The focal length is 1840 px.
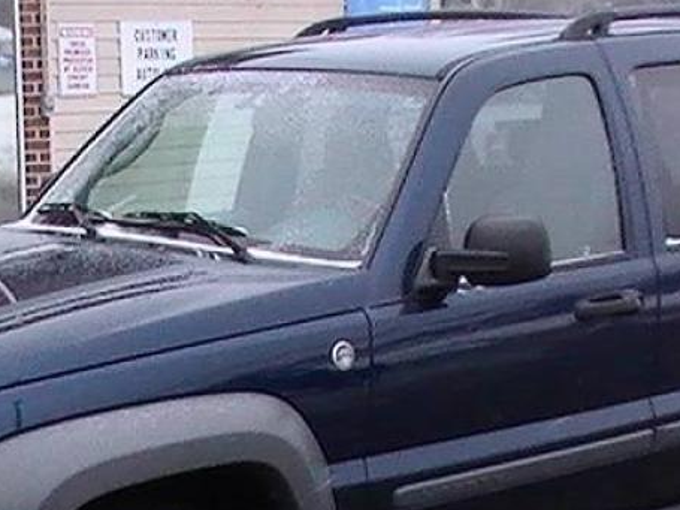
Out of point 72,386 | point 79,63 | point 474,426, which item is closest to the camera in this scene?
point 72,386

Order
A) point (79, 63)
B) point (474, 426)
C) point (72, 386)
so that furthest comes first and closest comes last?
point (79, 63), point (474, 426), point (72, 386)

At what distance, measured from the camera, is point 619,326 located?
17.1ft

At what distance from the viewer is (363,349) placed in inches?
180

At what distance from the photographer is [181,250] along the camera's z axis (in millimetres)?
4937

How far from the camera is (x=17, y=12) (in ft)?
38.6

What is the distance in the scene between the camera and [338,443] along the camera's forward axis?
4534mm

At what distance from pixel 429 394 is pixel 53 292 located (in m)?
0.99

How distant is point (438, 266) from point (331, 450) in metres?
0.55

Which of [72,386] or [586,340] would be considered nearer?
[72,386]

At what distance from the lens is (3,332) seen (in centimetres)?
416

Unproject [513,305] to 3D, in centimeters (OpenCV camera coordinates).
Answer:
(46, 14, 492)

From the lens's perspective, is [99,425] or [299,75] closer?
[99,425]

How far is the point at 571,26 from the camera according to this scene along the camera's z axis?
546 cm

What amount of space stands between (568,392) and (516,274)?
61 cm

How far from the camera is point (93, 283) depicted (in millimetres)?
4580

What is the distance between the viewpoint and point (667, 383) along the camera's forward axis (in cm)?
537

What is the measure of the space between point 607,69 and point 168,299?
170 cm

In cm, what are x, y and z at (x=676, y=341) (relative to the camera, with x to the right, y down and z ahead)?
(97, 25, 538)

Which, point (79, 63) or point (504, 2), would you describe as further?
point (504, 2)

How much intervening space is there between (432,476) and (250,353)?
655mm

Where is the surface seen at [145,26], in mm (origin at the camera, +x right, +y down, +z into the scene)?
(-1327, -1562, 12532)

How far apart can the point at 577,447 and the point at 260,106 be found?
1.34m
